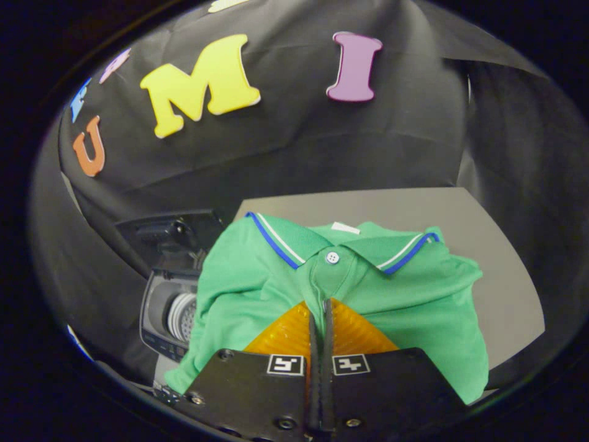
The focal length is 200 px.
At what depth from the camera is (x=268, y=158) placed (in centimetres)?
61.1

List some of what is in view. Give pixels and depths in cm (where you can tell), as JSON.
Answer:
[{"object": "washing machine", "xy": [167, 318], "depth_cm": 44.1}, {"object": "green polo shirt", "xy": [355, 289], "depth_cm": 14.6}, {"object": "grey table", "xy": [502, 283]}, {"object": "small white tag", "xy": [345, 228]}]

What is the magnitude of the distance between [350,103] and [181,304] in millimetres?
852

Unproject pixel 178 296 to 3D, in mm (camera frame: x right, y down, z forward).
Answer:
(-367, 255, 502)

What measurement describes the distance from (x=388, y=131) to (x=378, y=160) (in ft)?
0.42

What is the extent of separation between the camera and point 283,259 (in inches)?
6.70

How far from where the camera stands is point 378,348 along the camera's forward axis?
0.07m

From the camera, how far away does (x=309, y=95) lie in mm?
454

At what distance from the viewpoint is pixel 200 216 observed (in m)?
0.34

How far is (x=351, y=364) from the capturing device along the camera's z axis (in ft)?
0.19

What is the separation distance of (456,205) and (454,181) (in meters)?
0.39

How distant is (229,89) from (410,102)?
0.51 m

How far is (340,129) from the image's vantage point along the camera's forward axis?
1.801 feet

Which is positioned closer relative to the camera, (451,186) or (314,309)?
(314,309)

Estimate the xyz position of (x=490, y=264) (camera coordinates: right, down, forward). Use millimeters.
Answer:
(236, 60, 151)

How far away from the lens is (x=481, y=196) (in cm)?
41.6

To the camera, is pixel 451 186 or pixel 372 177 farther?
pixel 372 177
